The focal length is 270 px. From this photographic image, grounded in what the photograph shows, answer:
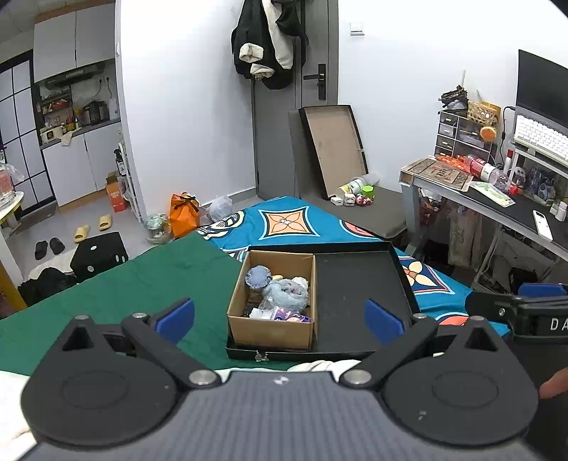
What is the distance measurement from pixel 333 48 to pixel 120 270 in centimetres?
132.5

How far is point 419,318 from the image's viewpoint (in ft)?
0.290

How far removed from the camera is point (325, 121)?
1069mm

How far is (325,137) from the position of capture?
107.2 cm

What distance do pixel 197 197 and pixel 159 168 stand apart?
0.341 metres

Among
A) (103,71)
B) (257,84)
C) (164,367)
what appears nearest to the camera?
(164,367)

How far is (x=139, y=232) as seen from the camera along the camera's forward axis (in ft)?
5.352

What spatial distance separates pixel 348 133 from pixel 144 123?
113.6cm

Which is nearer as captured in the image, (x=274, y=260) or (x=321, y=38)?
(x=274, y=260)

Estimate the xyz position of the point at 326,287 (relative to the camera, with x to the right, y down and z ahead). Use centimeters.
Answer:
(11.1, 11.8, 60.6)

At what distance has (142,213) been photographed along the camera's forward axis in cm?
159.3

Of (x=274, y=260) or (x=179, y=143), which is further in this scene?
(x=179, y=143)

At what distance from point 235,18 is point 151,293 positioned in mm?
1689

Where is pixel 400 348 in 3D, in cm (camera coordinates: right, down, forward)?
(3.7, 3.5, 7.0)

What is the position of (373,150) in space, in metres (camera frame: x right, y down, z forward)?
(0.449, -0.412, 1.161)

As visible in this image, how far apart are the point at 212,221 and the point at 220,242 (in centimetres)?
91.1

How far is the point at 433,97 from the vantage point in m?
0.813

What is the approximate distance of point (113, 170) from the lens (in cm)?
218.0

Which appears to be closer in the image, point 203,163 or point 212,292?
point 212,292

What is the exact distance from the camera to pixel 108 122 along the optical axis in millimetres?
1980

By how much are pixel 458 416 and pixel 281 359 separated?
1.452 ft

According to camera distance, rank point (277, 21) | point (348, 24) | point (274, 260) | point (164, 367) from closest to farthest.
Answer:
point (164, 367) < point (274, 260) < point (348, 24) < point (277, 21)

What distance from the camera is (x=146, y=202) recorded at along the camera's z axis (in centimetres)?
150.8
